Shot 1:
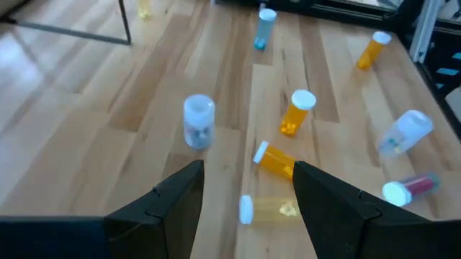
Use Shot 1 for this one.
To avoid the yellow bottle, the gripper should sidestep left.
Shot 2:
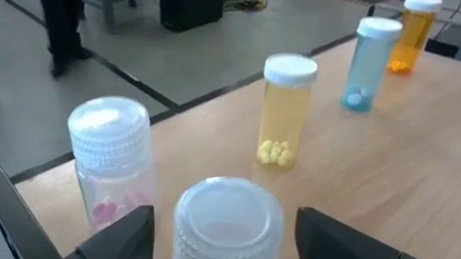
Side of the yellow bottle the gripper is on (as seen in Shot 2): left
